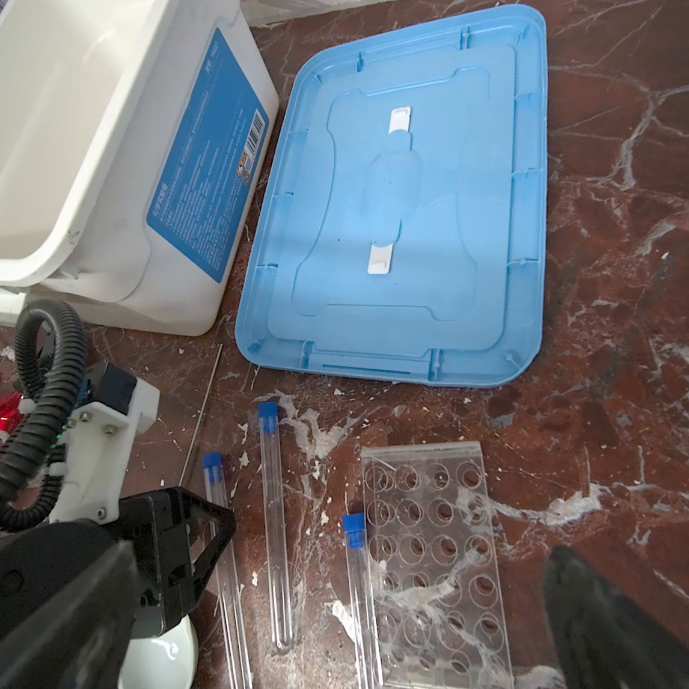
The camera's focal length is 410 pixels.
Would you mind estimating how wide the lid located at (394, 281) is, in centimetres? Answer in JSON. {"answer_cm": 24.9}
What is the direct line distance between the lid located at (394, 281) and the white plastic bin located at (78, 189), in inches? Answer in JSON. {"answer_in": 8.9}
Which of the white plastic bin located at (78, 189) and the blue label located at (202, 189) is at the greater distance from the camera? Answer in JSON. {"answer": "blue label"}
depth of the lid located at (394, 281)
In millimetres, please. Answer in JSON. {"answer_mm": 334}
